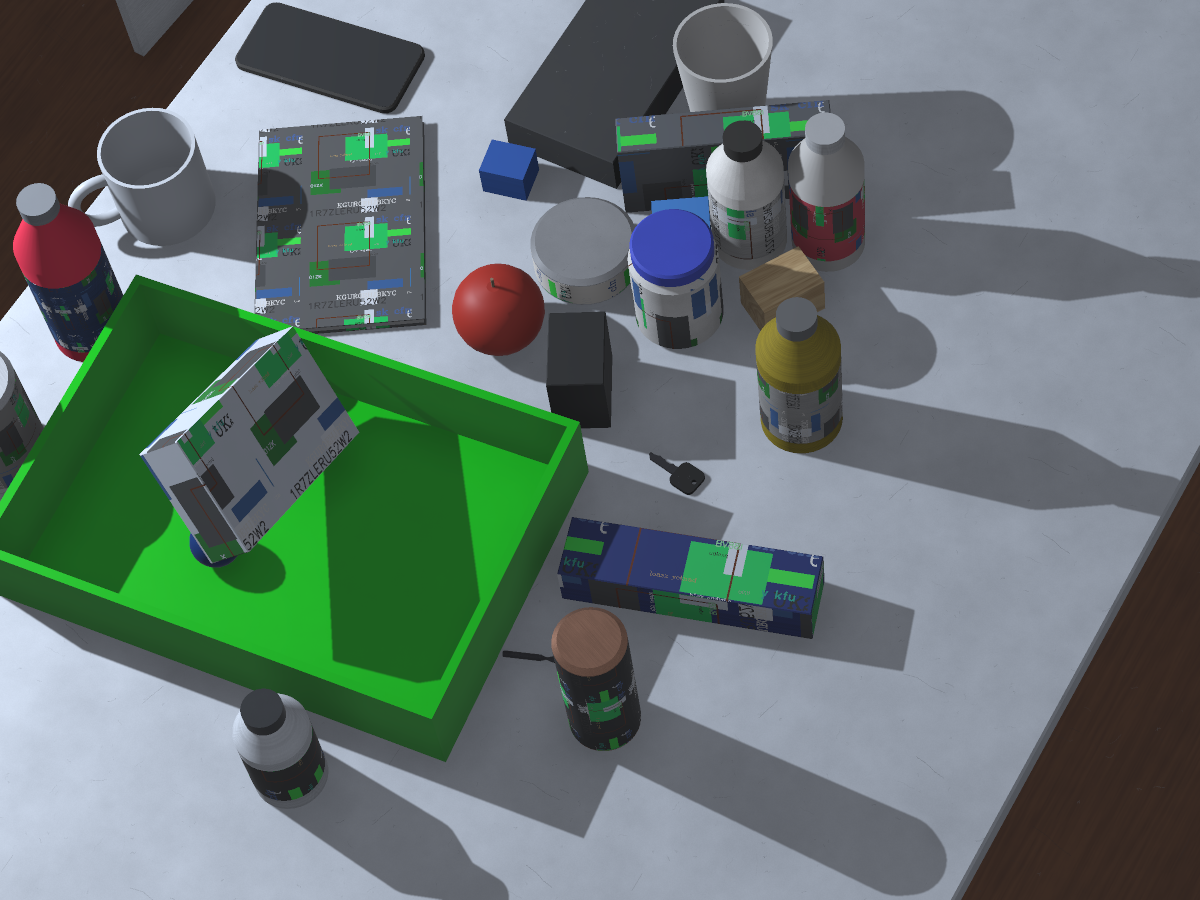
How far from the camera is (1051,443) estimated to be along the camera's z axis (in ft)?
7.071

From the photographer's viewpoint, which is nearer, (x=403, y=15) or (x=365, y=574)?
(x=365, y=574)

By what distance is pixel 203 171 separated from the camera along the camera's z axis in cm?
229.5

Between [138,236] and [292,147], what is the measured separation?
0.147 metres

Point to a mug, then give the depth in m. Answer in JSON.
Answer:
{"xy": [152, 178], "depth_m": 2.350}

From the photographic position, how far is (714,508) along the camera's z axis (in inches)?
84.74

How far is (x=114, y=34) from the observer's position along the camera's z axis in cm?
334.2

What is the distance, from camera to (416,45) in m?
2.390

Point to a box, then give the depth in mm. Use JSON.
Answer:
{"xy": [250, 445], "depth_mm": 2086}

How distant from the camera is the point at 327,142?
234.6cm

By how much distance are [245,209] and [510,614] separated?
1.484 feet

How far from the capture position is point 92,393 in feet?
7.198

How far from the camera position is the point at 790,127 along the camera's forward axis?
2221 millimetres

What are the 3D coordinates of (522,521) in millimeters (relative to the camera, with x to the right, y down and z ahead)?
(-57, 52, 2075)

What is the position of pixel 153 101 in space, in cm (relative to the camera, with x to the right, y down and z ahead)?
(-51.7, -40.3, 328.7)

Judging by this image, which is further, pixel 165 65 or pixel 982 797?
pixel 165 65

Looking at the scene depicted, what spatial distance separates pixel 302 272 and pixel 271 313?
0.145 ft

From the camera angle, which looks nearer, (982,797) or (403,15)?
(982,797)

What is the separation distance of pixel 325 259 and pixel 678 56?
32.8cm
